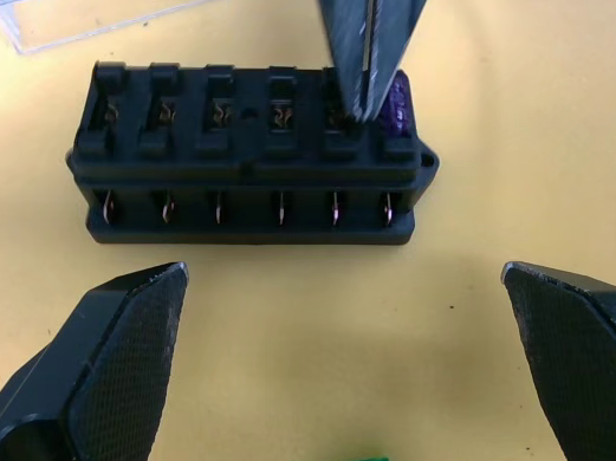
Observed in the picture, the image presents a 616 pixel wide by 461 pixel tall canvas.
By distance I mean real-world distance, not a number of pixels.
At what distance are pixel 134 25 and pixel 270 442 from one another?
0.140 meters

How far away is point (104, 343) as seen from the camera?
0.210ft

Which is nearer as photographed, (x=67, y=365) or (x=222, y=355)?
(x=67, y=365)

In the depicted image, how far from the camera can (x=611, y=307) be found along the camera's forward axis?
0.071 meters

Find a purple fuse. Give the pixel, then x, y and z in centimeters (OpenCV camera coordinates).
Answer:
(400, 101), at (2.2, -3.1, 11.2)

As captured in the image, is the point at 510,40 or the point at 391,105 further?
the point at 510,40

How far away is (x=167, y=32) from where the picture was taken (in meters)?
0.158

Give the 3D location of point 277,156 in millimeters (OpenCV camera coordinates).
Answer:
(-7, -17, 107)

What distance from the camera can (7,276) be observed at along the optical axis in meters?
0.120

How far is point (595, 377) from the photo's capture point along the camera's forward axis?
7.1cm

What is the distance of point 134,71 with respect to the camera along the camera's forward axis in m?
0.120

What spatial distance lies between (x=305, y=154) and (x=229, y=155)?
0.017 m

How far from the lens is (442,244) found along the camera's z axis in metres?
0.125

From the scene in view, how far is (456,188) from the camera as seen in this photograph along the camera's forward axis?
133 millimetres

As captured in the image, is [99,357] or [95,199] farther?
[95,199]

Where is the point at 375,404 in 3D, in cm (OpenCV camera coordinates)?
(1.6, 4.0, 10.8)

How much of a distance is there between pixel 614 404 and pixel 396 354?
52 millimetres

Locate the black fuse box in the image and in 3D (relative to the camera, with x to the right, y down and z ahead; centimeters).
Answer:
(250, 153), at (-1.3, -1.8, 10.8)
